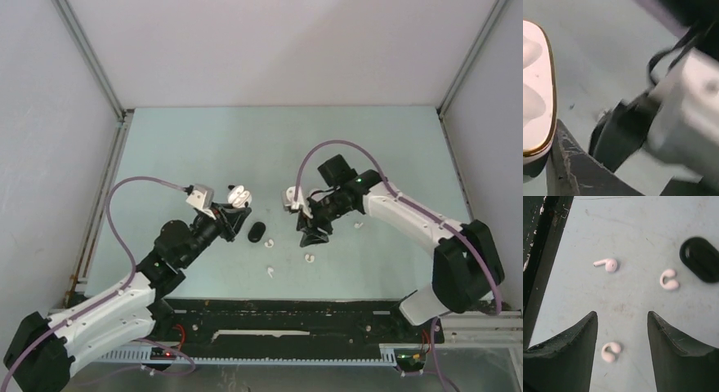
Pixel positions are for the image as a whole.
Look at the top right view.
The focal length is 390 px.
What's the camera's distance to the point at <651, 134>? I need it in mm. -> 197 mm, roughly.
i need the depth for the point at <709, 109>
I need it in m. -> Roughly 0.172 m.
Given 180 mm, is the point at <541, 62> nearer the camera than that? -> Yes.
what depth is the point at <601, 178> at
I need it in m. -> I'd say 0.090 m.
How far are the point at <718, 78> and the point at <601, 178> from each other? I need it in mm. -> Close to 111 mm.
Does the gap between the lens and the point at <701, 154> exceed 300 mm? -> No.
